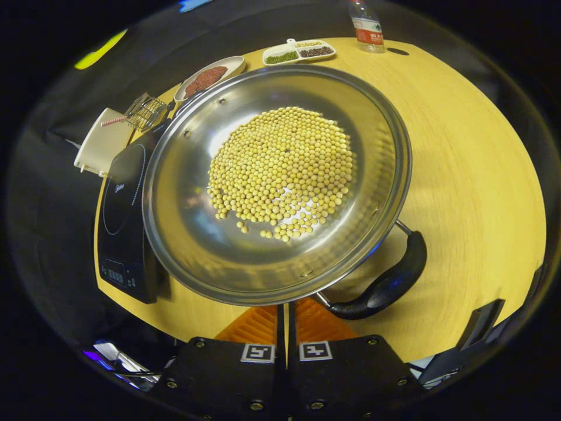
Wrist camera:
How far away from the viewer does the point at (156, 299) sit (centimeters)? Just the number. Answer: 20.6
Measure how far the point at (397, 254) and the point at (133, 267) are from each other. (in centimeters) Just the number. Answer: 34.3
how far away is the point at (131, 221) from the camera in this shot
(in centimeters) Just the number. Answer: 22.5
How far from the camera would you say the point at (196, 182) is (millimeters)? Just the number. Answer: 221
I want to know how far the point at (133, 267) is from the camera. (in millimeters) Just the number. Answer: 203
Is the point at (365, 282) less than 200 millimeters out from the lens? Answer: yes
